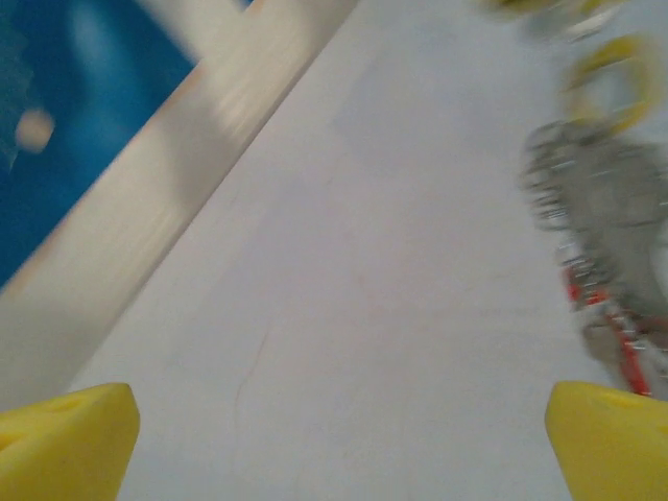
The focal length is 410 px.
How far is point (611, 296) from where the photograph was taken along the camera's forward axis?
0.785ft

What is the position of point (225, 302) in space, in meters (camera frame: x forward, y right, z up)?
(0.462, -0.122, -0.059)

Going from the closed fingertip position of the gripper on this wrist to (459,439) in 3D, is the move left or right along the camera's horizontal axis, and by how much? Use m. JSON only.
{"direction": "right", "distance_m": 0.076}

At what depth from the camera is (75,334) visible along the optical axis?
22.25 inches

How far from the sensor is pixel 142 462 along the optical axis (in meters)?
0.39

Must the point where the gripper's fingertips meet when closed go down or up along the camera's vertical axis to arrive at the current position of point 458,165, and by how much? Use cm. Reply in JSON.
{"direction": "up", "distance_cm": 11.4}

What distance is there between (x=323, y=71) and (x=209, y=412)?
0.53m

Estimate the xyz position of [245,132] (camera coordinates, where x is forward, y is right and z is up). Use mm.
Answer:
(687, -149, 198)

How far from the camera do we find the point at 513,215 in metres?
0.32

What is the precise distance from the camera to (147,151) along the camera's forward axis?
0.59 meters

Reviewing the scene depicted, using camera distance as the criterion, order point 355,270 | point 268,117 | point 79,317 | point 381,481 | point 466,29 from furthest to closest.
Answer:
point 268,117 → point 79,317 → point 466,29 → point 355,270 → point 381,481

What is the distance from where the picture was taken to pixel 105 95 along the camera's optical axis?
1.771 ft

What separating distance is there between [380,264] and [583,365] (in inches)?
6.93

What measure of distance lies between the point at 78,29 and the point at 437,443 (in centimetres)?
60.6

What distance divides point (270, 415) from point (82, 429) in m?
0.28

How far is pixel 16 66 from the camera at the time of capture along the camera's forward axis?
473 mm

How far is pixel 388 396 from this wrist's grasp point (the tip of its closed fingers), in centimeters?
21.6

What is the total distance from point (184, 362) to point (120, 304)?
22.0 centimetres

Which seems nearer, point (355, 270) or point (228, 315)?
point (355, 270)

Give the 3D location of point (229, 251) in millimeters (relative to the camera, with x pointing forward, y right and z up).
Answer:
(518, -133, -1)

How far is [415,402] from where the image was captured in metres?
0.28

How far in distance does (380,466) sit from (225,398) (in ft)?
0.56

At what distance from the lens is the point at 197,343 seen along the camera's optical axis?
1.464 feet

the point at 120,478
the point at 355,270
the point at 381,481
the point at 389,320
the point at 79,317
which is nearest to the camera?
the point at 120,478

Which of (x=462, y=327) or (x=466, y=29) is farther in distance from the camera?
(x=466, y=29)

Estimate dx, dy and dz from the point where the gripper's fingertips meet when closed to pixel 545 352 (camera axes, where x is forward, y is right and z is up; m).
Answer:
(0.160, 0.130, -0.029)
